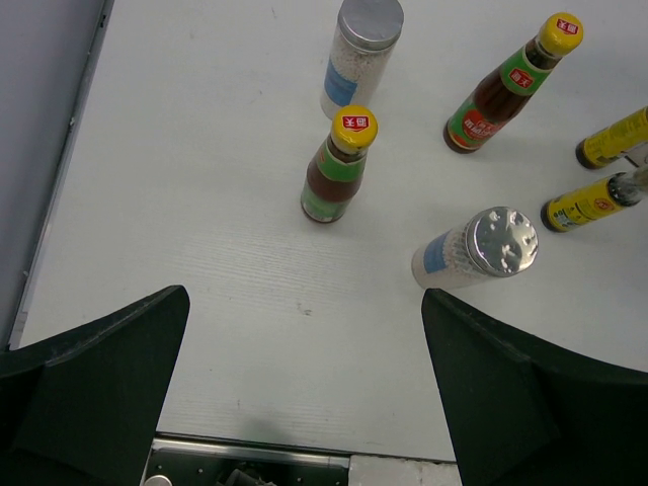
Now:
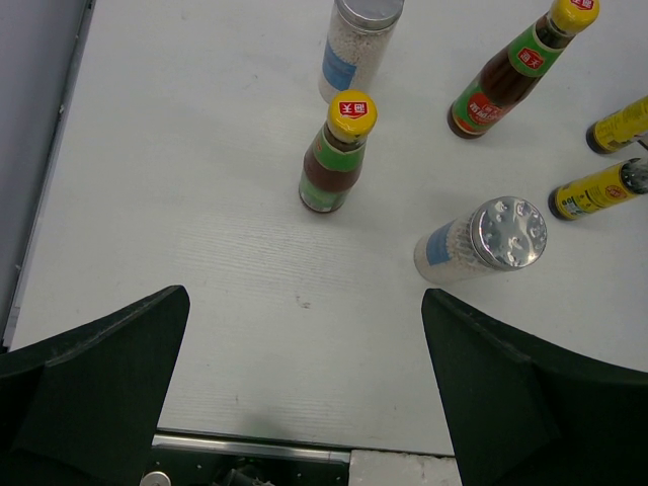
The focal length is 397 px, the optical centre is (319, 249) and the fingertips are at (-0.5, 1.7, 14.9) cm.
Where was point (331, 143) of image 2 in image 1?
[334, 155]
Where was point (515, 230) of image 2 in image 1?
[509, 238]
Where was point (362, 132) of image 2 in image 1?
[364, 144]
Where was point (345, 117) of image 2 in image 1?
[348, 130]
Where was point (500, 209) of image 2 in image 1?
[494, 218]
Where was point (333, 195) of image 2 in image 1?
[334, 205]
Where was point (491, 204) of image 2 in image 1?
[485, 213]
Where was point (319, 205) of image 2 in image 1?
[320, 214]
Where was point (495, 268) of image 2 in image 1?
[490, 275]
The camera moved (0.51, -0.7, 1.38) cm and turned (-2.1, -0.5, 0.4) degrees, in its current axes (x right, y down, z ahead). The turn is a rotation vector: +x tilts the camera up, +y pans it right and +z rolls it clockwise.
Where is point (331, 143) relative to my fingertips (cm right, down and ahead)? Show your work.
In image 1: (334, 155)
Lens distortion: small
Without the rotation = (334, 155) rotated by (2.1, 0.5, -0.4) degrees = (337, 139)
Shift in x = 337 - 331 = 6 px, too small to triangulate
Depth ≈ 28.0 cm
Right of the camera = (x - centre x) · depth / focal length = (331 - 319) · 28.0 / 397 = 0.8 cm
Down from the camera = (y - centre y) · depth / focal length = (143 - 249) · 28.0 / 397 = -7.5 cm
Offset = (right, down, depth) - fingertips = (0.8, -7.5, 28.0) - (-0.5, 1.7, 14.9) = (1.3, -9.2, 13.1) cm
Between the fingers? no
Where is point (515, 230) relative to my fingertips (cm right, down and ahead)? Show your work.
In image 1: (509, 238)
Lens distortion: small
Without the rotation = (509, 238) rotated by (2.1, 0.5, -0.4) degrees = (513, 222)
Shift in y = 222 - 230 = -8 px, too small to triangulate
Depth ≈ 29.8 cm
Right of the camera = (x - centre x) · depth / focal length = (515 - 319) · 29.8 / 397 = 14.7 cm
Down from the camera = (y - centre y) · depth / focal length = (230 - 249) · 29.8 / 397 = -1.4 cm
Offset = (right, down, depth) - fingertips = (14.7, -1.4, 29.8) - (-0.5, 1.7, 14.9) = (15.2, -3.1, 14.9) cm
Between the fingers? no
